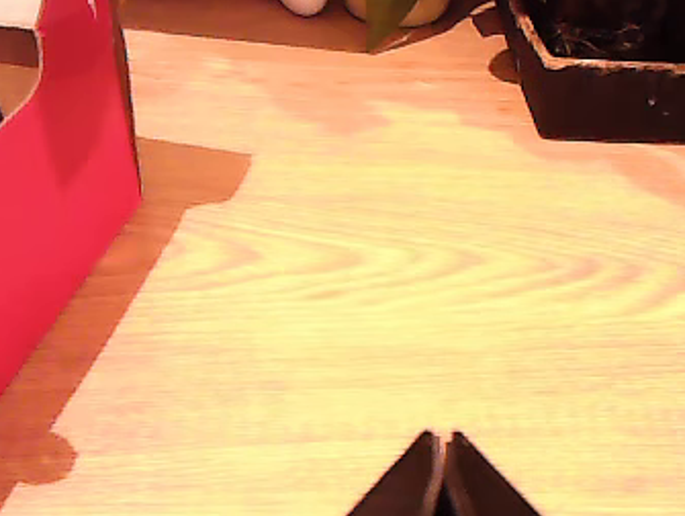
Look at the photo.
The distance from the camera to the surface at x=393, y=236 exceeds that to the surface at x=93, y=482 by ten centimetres.
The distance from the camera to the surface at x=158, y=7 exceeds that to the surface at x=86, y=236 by twenty centimetres.
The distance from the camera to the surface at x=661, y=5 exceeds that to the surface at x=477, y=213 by nine centimetres.
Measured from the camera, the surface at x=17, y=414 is thirty centimetres away.
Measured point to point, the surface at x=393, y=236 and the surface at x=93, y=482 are fifteen centimetres apart.
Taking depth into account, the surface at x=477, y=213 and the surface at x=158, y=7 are twenty-six centimetres apart.
